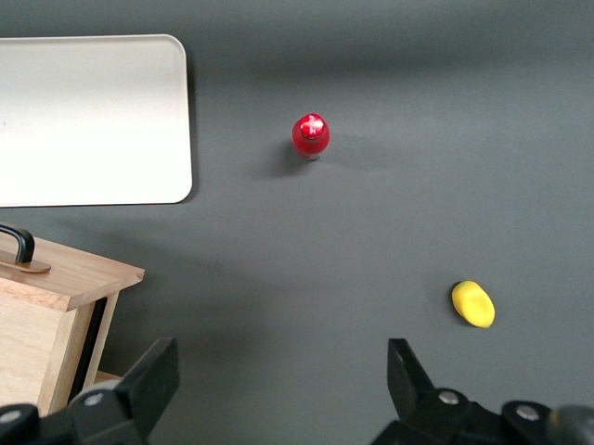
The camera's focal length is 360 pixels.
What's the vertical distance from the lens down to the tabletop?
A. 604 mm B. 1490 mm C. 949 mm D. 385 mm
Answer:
A
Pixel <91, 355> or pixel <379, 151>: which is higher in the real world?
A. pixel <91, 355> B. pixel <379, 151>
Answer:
A
